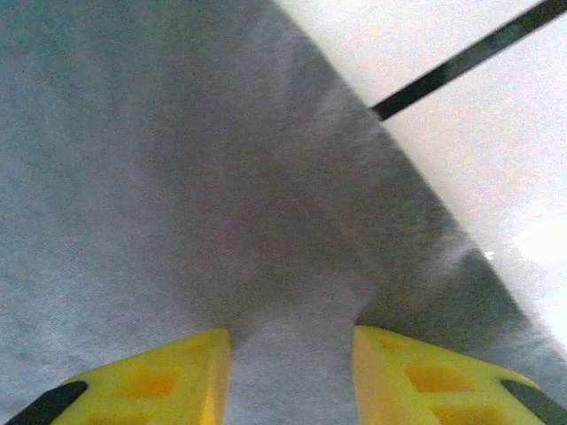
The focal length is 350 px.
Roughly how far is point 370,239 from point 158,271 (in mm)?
60

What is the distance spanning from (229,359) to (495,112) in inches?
3.35

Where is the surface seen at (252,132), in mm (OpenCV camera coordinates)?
(-7, -19, 80)

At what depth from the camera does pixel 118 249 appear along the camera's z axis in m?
0.100

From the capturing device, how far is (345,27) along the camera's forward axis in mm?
69

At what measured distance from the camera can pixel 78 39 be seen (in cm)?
8.1

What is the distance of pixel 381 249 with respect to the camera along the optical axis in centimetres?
8.4

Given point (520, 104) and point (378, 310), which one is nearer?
point (520, 104)

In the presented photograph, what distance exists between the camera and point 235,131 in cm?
8.1

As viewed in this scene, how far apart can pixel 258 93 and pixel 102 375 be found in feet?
0.215

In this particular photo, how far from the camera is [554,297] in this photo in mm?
79

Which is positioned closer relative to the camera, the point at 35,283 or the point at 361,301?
the point at 361,301

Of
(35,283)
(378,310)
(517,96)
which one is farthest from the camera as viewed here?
(35,283)

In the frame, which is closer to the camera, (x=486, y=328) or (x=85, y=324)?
(x=486, y=328)

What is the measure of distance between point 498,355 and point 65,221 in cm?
12.3

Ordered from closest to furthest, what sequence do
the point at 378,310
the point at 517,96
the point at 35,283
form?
the point at 517,96
the point at 378,310
the point at 35,283

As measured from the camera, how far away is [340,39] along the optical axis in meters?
0.070

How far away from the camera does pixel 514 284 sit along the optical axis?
8.0 centimetres

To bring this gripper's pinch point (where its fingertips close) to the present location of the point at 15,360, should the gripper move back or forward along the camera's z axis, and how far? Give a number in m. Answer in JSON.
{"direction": "forward", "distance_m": 0.036}

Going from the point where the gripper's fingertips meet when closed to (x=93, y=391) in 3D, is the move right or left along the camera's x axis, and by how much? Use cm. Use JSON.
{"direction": "left", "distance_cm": 3.6}

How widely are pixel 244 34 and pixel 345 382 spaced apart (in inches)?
3.70

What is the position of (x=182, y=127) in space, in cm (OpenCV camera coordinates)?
(-2.4, -2.1, 8.4)

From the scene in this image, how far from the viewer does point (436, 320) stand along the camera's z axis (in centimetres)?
8.7

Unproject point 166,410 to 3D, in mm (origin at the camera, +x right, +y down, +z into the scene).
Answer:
(-19, 31, 56)

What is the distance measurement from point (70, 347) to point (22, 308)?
21 millimetres

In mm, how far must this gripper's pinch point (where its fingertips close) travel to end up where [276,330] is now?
7

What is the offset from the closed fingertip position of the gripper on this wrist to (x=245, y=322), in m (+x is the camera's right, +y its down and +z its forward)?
(-0.013, -0.004, 0.007)
